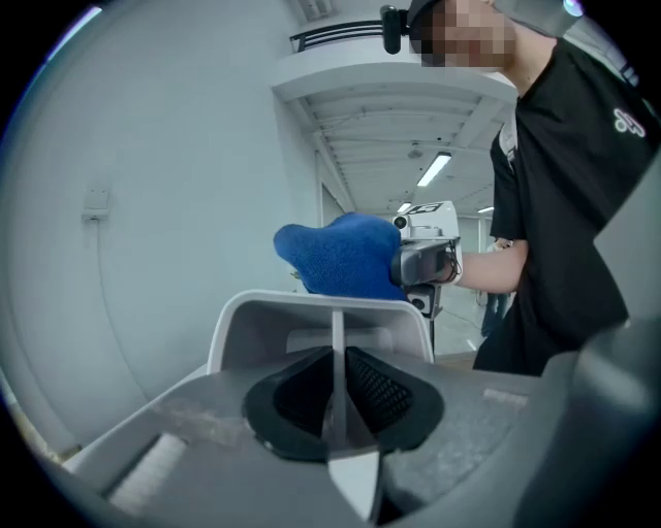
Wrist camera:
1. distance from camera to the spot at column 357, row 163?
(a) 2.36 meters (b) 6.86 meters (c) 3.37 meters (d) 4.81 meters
a
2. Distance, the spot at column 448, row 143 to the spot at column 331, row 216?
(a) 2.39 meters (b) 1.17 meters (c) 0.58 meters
a
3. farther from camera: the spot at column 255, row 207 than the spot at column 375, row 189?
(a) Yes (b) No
b
